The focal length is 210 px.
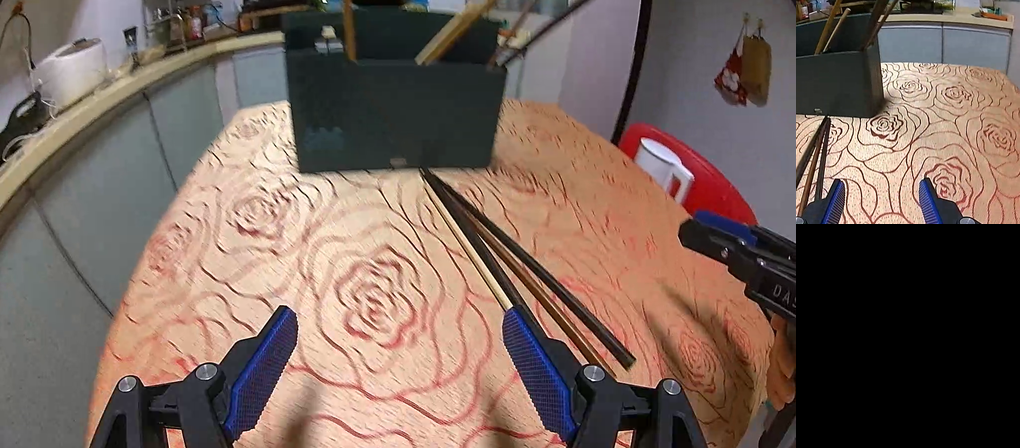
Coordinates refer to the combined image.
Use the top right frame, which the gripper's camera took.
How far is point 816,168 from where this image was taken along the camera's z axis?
0.768 feet

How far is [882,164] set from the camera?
242 mm

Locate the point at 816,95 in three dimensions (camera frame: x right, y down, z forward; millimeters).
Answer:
(-154, -32, 322)

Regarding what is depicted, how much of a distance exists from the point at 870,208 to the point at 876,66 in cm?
22.3

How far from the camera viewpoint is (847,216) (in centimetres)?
17.7

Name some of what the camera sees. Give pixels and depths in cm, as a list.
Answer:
- thin dark chopsticks (812, 169): 22.6 cm
- dark green rectangular utensil box (831, 83): 30.5 cm

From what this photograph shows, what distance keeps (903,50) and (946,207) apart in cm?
110.8

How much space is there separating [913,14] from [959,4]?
2.008ft

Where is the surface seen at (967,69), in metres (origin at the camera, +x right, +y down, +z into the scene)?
(0.159, -0.115, 0.527)

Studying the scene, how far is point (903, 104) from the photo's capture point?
0.37 meters

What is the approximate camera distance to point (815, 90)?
1.040ft

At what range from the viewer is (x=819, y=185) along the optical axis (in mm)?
203

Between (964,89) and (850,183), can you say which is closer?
(850,183)

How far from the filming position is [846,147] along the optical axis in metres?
0.27

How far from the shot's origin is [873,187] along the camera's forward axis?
0.21 m

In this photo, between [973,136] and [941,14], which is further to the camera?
[941,14]

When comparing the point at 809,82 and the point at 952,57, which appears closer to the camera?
the point at 809,82

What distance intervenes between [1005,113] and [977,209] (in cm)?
21.4
